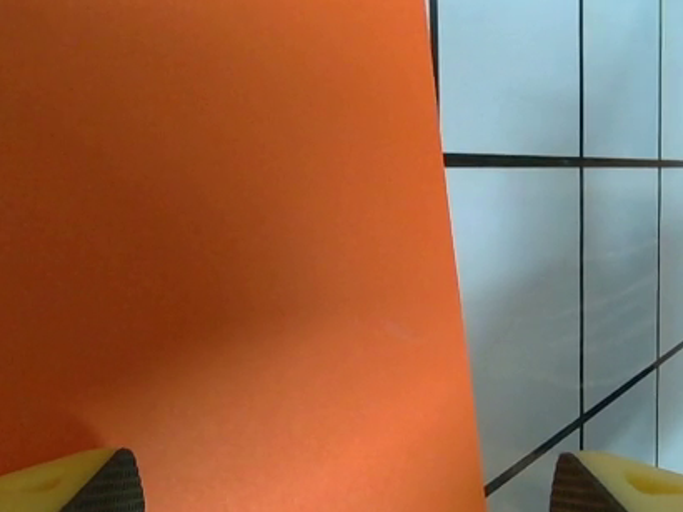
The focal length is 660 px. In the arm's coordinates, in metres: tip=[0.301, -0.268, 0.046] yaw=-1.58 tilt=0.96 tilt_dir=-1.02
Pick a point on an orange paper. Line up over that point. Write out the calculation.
Orange paper: pixel (142, 79)
Spot straight below the gripper: (234, 445)
Gap right in the image ~ -0.017 m
Gap up in the image ~ 0.058 m
Image right, in the arm's axes = (cos(yaw), sin(yaw)) = (cos(-1.58), sin(-1.58)) = (-0.009, -1.000)
Image up, in the arm's axes = (-sin(yaw), cos(yaw)) = (1.000, -0.009)
Move = gap right * image right + gap up * image up = -0.017 * (-0.009, -1.000) + 0.058 * (1.000, -0.009) = (0.058, 0.016) m
New position = tip + move = (0.301, -0.268) + (0.058, 0.016) = (0.359, -0.252) m
Length of the move = sqrt(0.058**2 + 0.016**2) = 0.060 m
Lined up already (within 0.02 m)? 0.060 >= 0.02, so no
